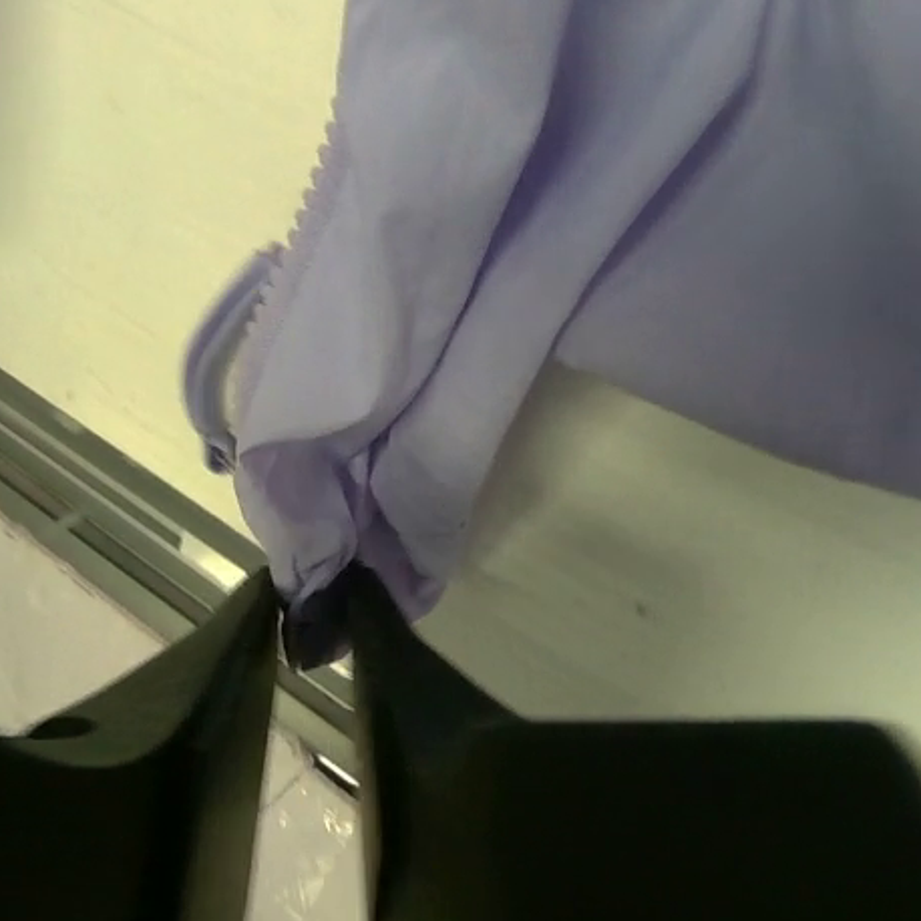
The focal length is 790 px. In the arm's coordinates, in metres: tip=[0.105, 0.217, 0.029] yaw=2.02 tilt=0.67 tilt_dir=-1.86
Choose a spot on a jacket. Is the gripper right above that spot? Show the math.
Jacket: pixel (330, 513)
Where the gripper would land: (362, 542)
Gap right in the image ≈ 0.010 m (measured parallel to the ground, though from here the point appears left of the landing spot)
Gap up in the image ≈ 0.023 m
Image right, in the arm's axes = (cos(yaw), sin(yaw)) = (cos(2.02), sin(2.02)) = (-0.434, 0.901)
Image up, in the arm's axes = (-sin(yaw), cos(yaw)) = (-0.901, -0.434)
Move = gap right × image right + gap up × image up = 0.010 × (-0.434, 0.901) + 0.023 × (-0.901, -0.434) = (-0.025, -0.001) m
New position = tip + move = (0.105, 0.217) + (-0.025, -0.001) = (0.080, 0.216) m
Distance to move = √((-0.025)² + (-0.001)²) = 0.025 m
Lined up (within 0.02 m)? 0.025 ≥ 0.02, so no
